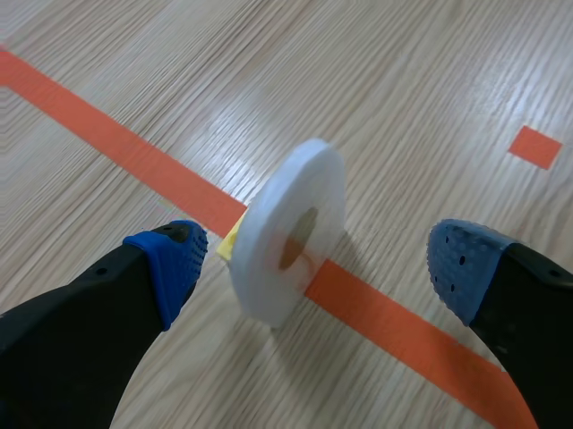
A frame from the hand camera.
Which has the lower depth value, pixel (x=257, y=213) or pixel (x=216, y=155)?
Answer: pixel (x=257, y=213)
How far off is pixel (x=531, y=77) from pixel (x=257, y=213) in cm? Round it.
Answer: 18 cm
i need the depth for pixel (x=200, y=98)
I need it in cm. Round it.
Answer: 21 cm
nearer the camera? pixel (x=118, y=347) or pixel (x=230, y=300)
Answer: pixel (x=118, y=347)
How far from the camera would you say pixel (x=416, y=65) is in cm? Round it.
Answer: 20 cm
How far does pixel (x=118, y=347) sit from pixel (x=200, y=98) in cm? Round it.
Answer: 16 cm
How far away does pixel (x=531, y=77) sit from the point where this was shot in cm? Round it.
Answer: 19 cm
